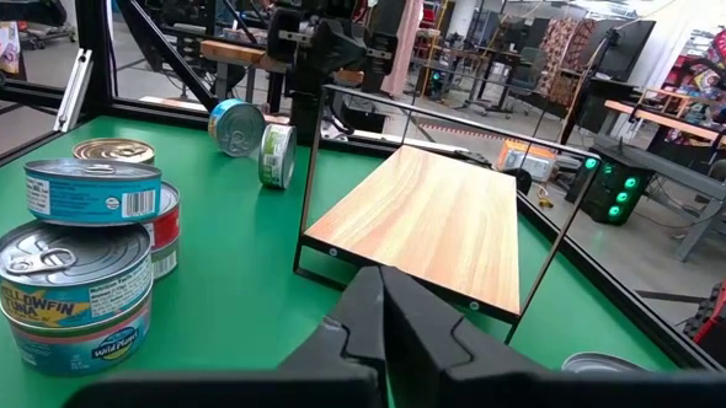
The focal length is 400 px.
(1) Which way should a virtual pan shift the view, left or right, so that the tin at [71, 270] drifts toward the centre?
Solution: Left.
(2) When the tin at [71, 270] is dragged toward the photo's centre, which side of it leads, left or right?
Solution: Right.
